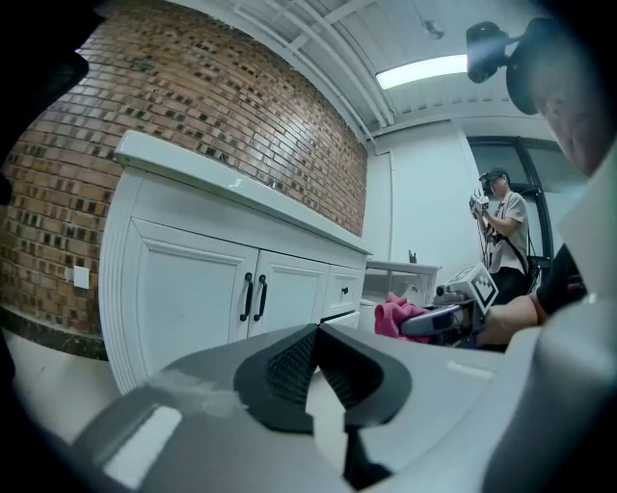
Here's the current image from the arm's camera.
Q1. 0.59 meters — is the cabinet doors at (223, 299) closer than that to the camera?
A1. yep

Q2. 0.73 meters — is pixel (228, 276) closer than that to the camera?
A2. yep

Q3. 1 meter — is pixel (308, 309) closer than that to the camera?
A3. yep

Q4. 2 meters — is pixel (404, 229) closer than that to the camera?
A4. yep

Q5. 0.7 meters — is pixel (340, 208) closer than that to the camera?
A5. nope

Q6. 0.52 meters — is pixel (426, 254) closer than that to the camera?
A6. nope

